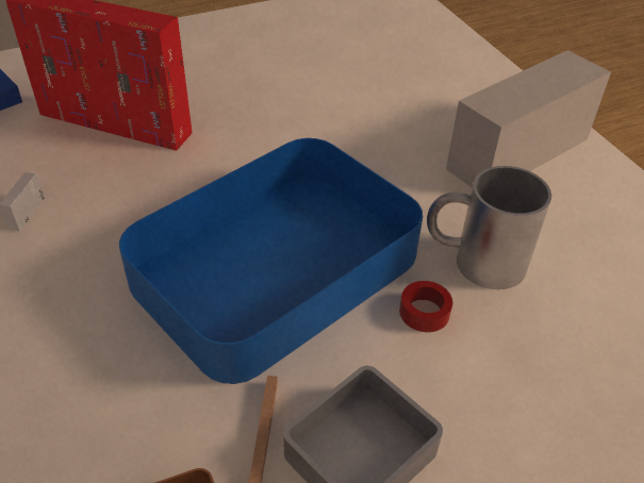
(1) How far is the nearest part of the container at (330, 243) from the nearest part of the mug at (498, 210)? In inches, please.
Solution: 0.2 in.
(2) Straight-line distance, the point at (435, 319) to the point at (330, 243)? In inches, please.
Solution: 5.8 in.
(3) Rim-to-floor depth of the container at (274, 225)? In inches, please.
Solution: 2.2 in.
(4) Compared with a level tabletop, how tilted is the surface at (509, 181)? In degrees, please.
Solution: 90 deg.
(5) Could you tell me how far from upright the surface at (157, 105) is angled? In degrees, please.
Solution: 0 deg.
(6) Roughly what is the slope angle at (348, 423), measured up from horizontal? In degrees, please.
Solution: 0 deg.
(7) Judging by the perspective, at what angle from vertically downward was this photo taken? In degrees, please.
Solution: 45 deg.
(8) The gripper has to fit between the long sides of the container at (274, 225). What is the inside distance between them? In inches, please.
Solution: 7.1 in.
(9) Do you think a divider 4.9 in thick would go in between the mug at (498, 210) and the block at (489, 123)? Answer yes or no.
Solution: No.
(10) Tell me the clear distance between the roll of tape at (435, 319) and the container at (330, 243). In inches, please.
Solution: 0.9 in.
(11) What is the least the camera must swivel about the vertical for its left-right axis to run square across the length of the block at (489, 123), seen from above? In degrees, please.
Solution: 51 deg.
